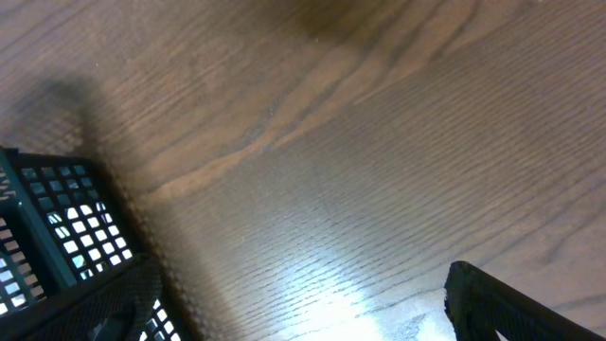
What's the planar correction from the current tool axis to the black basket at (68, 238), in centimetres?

16.8 to the left; 6.5 down

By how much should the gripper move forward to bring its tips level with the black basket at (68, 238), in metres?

0.106

